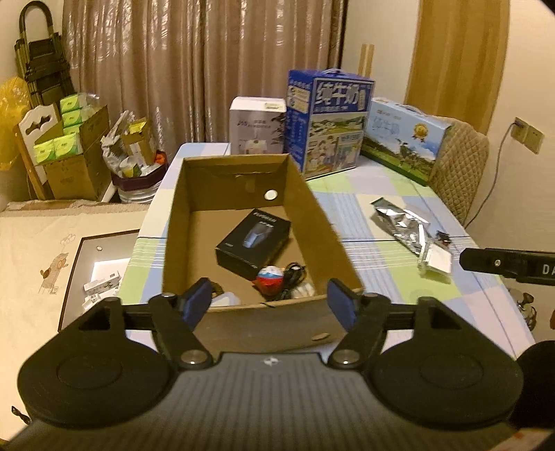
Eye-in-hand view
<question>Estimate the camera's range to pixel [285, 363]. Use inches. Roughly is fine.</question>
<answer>about 2 inches</answer>
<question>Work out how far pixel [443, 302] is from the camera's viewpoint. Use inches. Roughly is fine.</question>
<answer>about 15 inches</answer>
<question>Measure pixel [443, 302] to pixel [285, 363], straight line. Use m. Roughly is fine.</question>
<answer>about 0.48 meters</answer>
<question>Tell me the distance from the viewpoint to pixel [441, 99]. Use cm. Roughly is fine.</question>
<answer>about 75 centimeters</answer>
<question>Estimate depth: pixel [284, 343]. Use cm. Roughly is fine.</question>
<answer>about 30 centimeters</answer>
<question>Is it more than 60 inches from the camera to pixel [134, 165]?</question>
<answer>no</answer>
